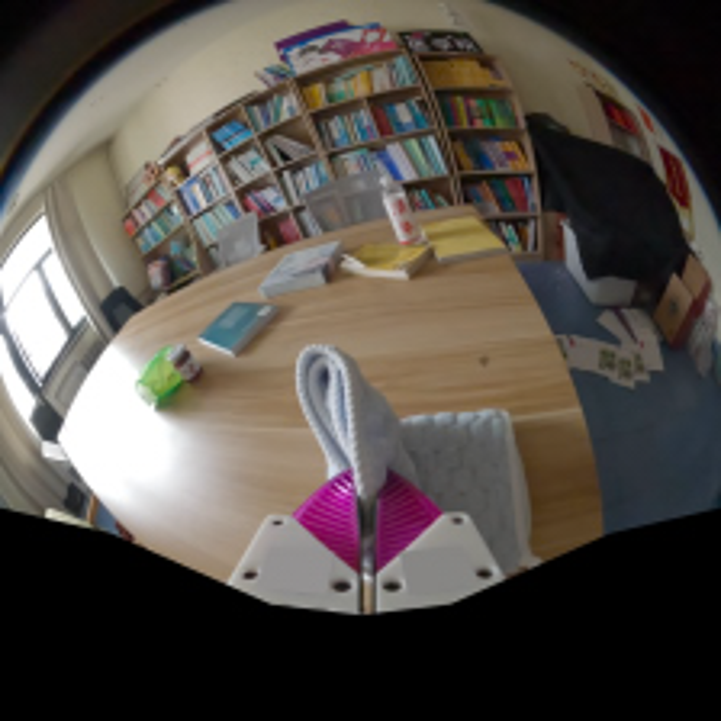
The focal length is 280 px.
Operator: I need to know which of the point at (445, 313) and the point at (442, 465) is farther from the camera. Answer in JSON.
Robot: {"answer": "point at (445, 313)"}
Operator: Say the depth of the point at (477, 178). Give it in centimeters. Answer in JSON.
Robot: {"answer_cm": 152.3}
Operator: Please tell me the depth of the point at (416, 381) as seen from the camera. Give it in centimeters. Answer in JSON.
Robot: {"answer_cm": 40.4}
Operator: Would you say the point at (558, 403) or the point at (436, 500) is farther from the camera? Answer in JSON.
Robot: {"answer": "point at (558, 403)"}
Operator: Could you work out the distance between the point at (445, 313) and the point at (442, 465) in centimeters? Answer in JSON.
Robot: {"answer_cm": 30.2}
